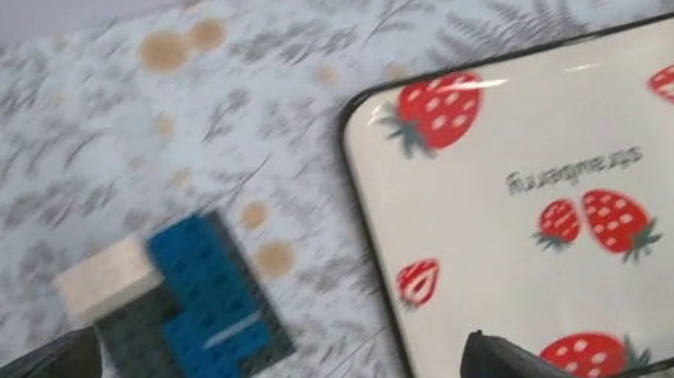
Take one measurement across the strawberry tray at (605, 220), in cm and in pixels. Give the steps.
Actual span ≈ 27.0 cm
Edges: (559, 43), (645, 371)
Apparent span = √((645 - 559)² + (371 - 43)²) = 339 px
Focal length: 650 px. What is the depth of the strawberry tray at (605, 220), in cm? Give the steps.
Depth = focal length × actual span / apparent span = 650 × 27.0 / 339 = 51.8 cm
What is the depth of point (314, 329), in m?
0.493
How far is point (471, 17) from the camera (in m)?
0.542
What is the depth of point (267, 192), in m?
0.516
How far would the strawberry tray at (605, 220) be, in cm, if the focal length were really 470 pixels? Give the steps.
Depth = focal length × actual span / apparent span = 470 × 27.0 / 339 = 37.4 cm
